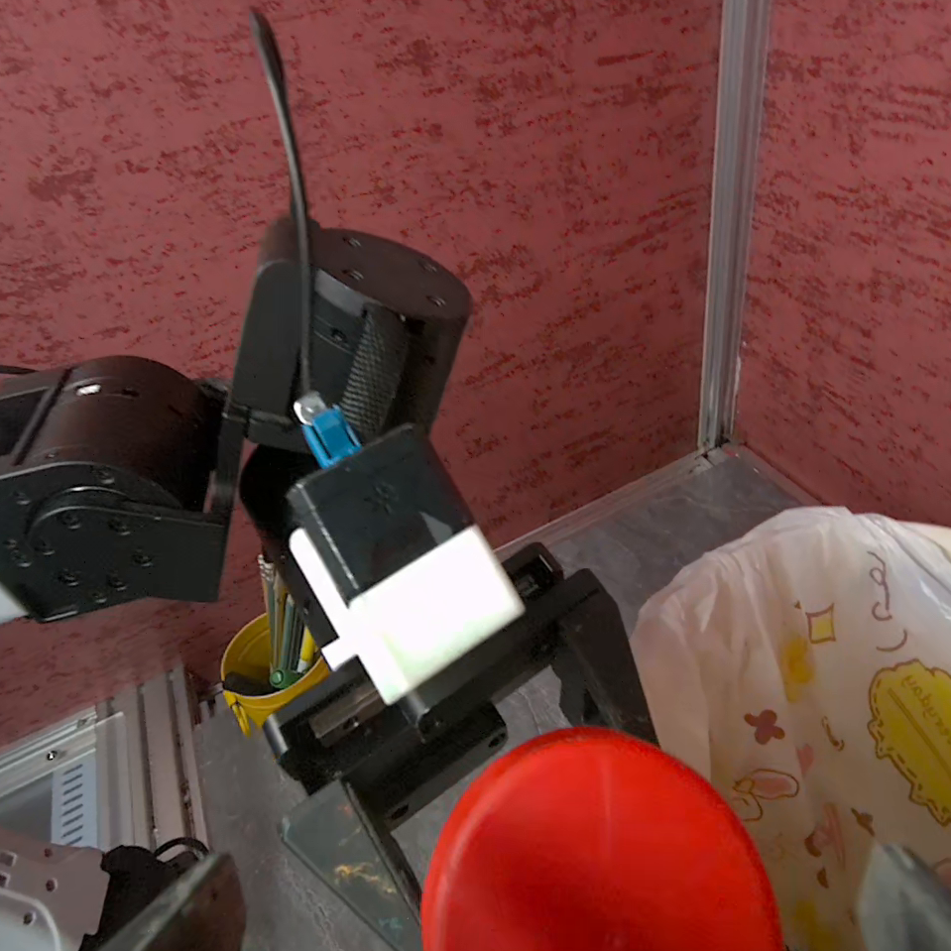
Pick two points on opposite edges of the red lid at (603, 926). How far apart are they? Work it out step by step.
True span ~ 6.1 cm
Opposite edges: (422, 926), (778, 926)
Apparent span = 778 - 422 = 356 px
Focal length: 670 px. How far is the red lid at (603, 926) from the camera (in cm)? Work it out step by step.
Depth = focal length * true span / apparent span = 670 * 6.1 / 356 = 11.5 cm
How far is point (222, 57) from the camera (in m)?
0.48
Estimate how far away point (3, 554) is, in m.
0.21
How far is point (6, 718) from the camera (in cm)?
66.8
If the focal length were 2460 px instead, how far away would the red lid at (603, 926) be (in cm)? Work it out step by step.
Depth = focal length * true span / apparent span = 2460 * 6.1 / 356 = 42.2 cm
